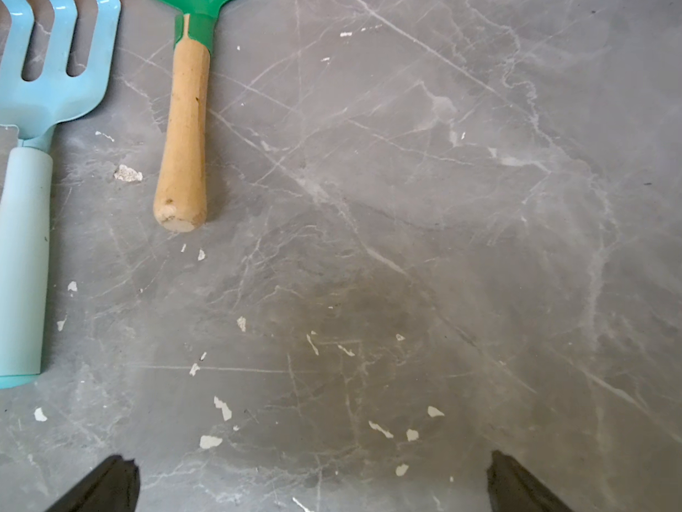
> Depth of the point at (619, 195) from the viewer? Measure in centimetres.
19.1 cm or so.
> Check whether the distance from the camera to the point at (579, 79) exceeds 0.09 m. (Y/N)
Y
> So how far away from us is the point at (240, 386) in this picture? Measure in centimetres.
That's 16.4 cm.
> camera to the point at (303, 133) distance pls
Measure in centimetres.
The depth is 19.4 cm.
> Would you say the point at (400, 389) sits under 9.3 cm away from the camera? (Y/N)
N
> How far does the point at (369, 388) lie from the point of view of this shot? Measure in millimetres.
I'd say 166 mm.
